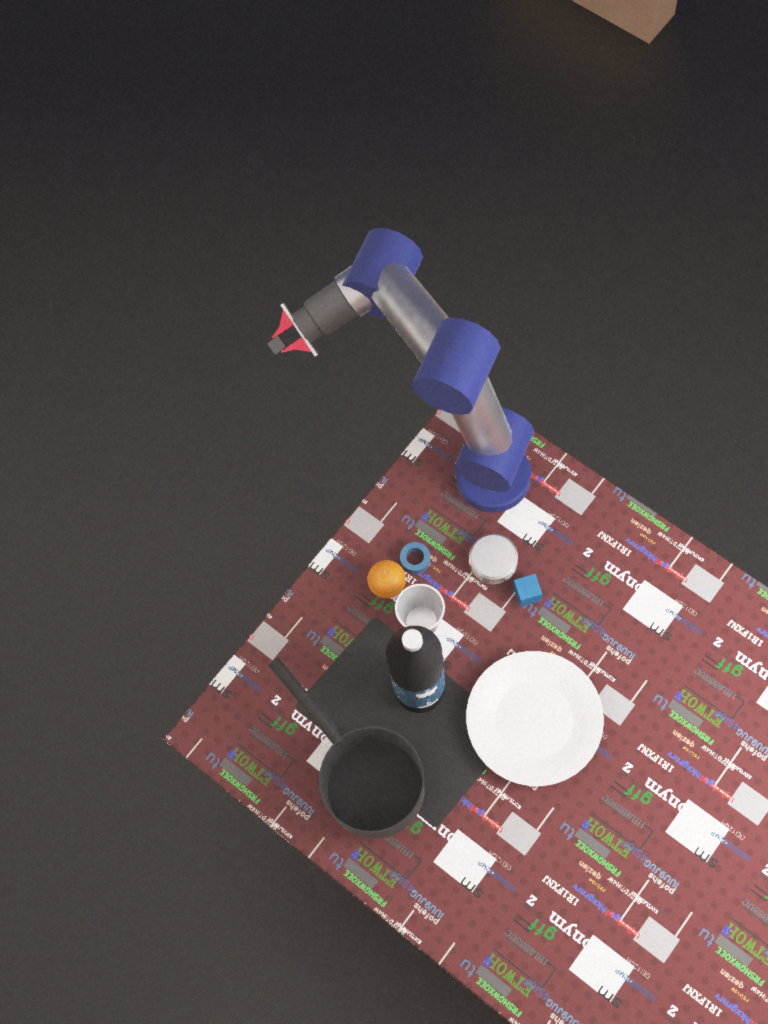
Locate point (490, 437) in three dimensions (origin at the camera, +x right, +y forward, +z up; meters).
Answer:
(0.174, 2.207, 0.122)

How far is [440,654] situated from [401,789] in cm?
29.7

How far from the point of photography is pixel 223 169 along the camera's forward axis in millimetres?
3653

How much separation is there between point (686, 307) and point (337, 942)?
176.3cm

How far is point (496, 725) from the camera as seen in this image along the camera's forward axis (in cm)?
227.4

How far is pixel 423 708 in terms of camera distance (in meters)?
2.26

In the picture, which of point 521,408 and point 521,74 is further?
point 521,74

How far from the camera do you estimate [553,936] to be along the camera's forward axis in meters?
2.15

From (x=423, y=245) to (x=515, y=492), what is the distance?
1.33 metres

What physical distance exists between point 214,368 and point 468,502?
1.23 m

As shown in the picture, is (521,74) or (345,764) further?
(521,74)

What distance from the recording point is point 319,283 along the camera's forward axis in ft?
11.51

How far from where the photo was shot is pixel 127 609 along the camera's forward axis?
3.22 meters

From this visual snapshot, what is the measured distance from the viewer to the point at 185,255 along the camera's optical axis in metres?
3.56

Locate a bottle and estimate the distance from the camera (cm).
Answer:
(416,668), 206.0 cm

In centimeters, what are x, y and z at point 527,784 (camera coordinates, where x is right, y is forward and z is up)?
(23.6, 221.6, -44.8)

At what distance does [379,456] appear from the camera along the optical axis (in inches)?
130.83

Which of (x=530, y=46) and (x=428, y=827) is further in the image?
(x=530, y=46)
